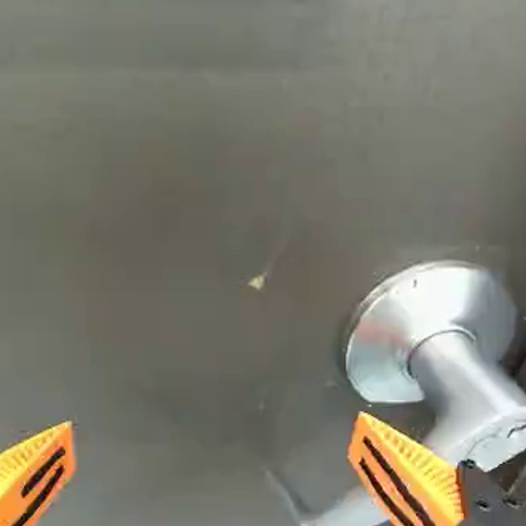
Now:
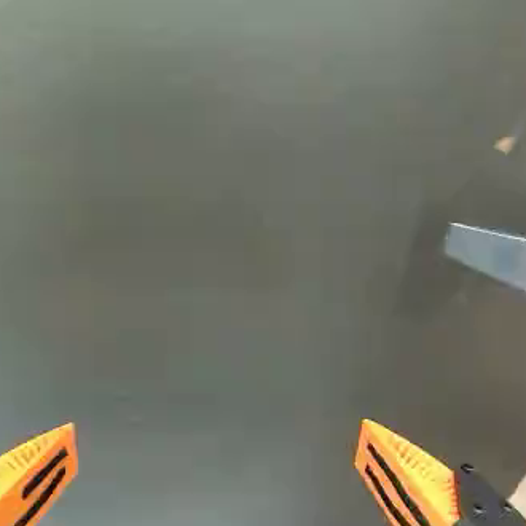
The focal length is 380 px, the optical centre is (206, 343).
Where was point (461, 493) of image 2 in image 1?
on the gripper
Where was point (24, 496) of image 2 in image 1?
on the gripper
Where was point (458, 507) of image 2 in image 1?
on the gripper
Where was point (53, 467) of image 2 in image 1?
on the gripper
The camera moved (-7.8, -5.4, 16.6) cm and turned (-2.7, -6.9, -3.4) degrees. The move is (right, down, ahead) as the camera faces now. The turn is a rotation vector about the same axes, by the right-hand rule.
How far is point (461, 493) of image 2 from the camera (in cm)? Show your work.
In image 1: it moves with the camera, so can't triangulate
Depth by eye: about 11.7 cm
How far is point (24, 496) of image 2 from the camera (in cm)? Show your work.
In image 1: it moves with the camera, so can't triangulate
Depth by eye: about 14.0 cm
